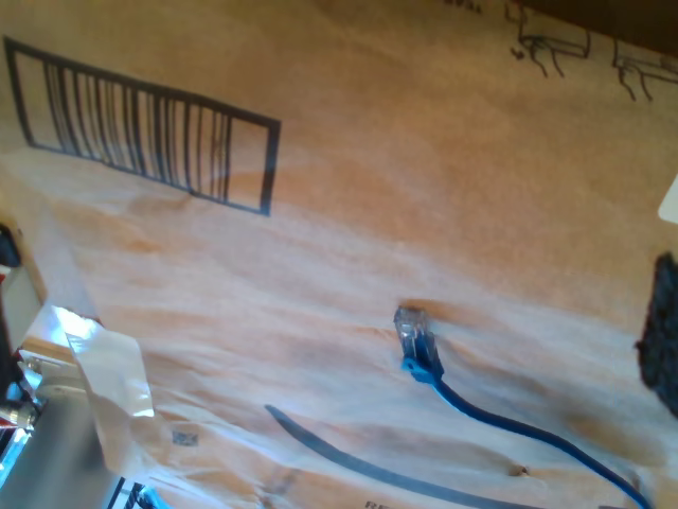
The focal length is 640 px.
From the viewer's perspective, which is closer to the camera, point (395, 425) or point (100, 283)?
point (100, 283)

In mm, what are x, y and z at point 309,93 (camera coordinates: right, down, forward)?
(-7, -40, 158)

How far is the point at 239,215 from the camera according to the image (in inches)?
8.08

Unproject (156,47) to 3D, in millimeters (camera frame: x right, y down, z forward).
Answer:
(-44, -51, 159)

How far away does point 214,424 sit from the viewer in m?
0.46

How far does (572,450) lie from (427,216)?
0.717ft

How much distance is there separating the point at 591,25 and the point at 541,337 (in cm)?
12.2

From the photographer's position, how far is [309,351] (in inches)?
12.71

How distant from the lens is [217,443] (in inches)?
18.91

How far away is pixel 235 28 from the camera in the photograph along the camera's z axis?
0.494ft

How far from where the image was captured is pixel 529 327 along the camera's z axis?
0.23 m

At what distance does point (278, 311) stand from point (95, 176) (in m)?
0.11

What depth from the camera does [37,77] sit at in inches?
6.90

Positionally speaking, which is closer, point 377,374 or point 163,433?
point 377,374

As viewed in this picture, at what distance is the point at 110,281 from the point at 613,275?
0.724 feet

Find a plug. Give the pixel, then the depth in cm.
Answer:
(415,337), 25.8 cm

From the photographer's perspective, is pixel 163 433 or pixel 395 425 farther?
pixel 163 433

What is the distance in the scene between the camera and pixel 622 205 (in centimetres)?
16.5
